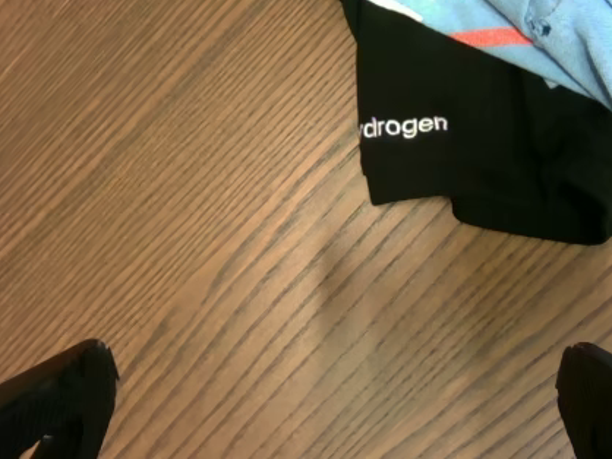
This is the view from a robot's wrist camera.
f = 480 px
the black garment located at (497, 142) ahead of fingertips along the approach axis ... 13 cm
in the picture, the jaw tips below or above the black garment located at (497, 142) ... below
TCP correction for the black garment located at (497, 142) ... right: 7 cm, up: 0 cm
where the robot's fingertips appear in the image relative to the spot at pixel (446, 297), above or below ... below
